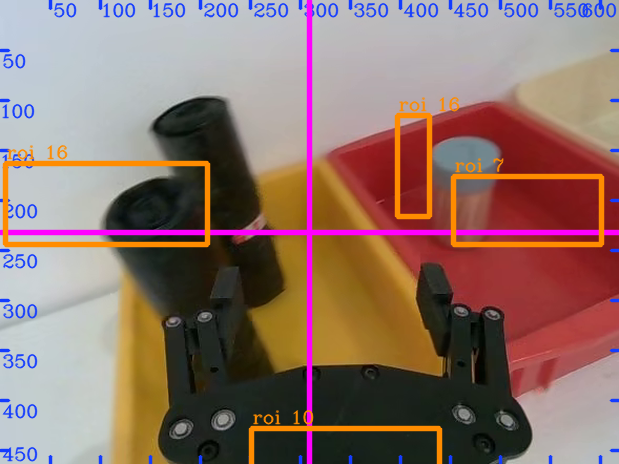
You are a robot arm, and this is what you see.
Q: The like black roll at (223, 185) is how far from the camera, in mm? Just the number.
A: 256
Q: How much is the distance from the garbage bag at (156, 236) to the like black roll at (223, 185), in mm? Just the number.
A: 92
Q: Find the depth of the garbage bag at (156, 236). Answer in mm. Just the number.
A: 170
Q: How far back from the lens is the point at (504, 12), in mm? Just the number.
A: 372
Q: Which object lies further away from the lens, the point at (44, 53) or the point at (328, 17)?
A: point at (328, 17)
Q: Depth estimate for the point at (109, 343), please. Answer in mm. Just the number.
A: 332
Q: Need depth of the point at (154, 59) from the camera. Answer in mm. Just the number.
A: 291
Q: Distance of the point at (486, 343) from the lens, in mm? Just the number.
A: 138
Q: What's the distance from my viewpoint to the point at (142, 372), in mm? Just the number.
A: 241
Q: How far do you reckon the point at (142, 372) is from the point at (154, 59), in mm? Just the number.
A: 209
